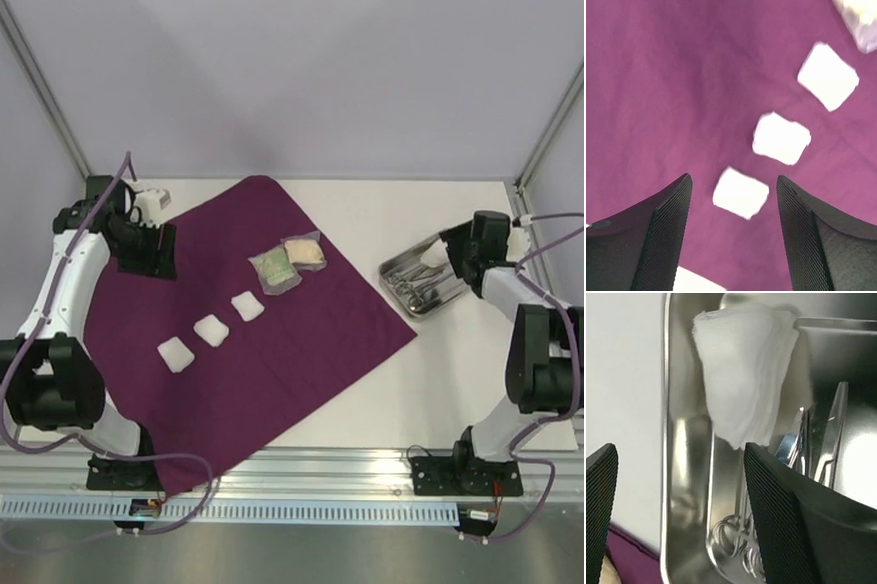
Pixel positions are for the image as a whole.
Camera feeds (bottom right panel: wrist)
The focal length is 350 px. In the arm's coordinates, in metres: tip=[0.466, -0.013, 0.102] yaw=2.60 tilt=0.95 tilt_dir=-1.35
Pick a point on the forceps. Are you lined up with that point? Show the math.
Forceps: at (834, 426)
Going straight down, the gripper lands at: (779, 419)
Gap right in the picture ≈ 0.031 m
Gap up in the picture ≈ 0.000 m
Picture right, in the arm's axes = (cos(yaw), sin(yaw)) = (cos(2.60), sin(2.60)) = (-0.857, 0.516)
Picture up, in the arm's axes = (-sin(yaw), cos(yaw)) = (-0.516, -0.857)
Move = gap right × picture right + gap up × picture up = 0.031 × (-0.857, 0.516) + 0.000 × (-0.516, -0.857) = (-0.027, 0.016) m
Target = tip + move = (0.466, -0.013) + (-0.027, 0.016) = (0.439, 0.003) m
Length of the move = √((-0.027)² + 0.016²) = 0.031 m
Lined up (within 0.02 m)? 0.031 ≥ 0.02, so no
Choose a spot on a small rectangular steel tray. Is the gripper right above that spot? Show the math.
Small rectangular steel tray: at (685, 464)
Going straight down, the gripper lands at: (779, 419)
Gap right in the picture ≈ -0.060 m
Gap up in the picture ≈ -0.041 m
Picture right, in the arm's axes = (cos(yaw), sin(yaw)) = (cos(2.60), sin(2.60)) = (-0.857, 0.516)
Picture up, in the arm's axes = (-sin(yaw), cos(yaw)) = (-0.516, -0.857)
Move = gap right × picture right + gap up × picture up = -0.060 × (-0.857, 0.516) + (-0.041) × (-0.516, -0.857) = (0.073, 0.004) m
Target = tip + move = (0.466, -0.013) + (0.073, 0.004) = (0.539, -0.009) m
Length of the move = √(0.073² + 0.004²) = 0.073 m
Lined up (within 0.02 m)? 0.073 ≥ 0.02, so no
